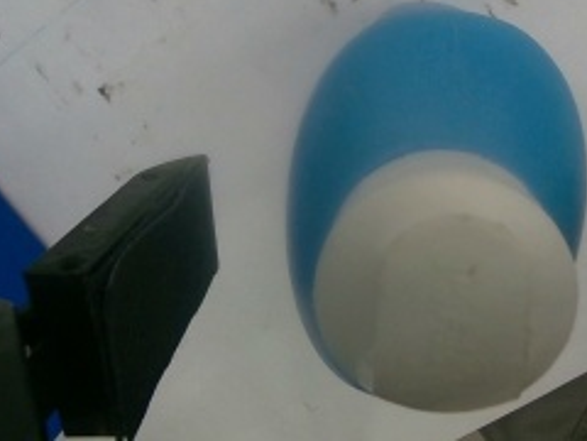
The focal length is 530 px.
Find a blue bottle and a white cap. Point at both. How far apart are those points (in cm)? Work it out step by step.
Blue bottle: at (439, 182), depth ~ 6.1 cm
White cap: at (446, 280), depth ~ 5.4 cm
Offset across the image ~ 1.0 cm
Depth offset = 6.1 - 5.4 = 0.7 cm
Total distance = sqrt(offset across the image**2 + depth offset**2) = sqrt(1.0**2 + 0.7**2) = 1.2 cm
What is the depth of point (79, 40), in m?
0.251
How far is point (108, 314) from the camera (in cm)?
6.6
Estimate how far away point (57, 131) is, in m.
0.262
